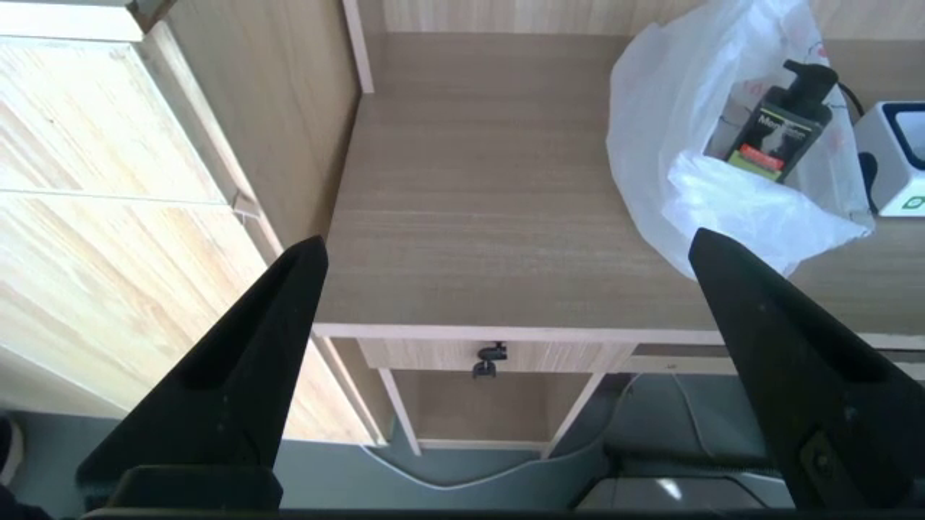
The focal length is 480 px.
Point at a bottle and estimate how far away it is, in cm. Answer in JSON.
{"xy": [791, 116], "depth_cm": 44.4}
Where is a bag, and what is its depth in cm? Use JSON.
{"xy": [698, 67], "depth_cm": 39.9}
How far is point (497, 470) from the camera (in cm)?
102.7
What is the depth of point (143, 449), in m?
0.070
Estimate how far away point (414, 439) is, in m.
0.912
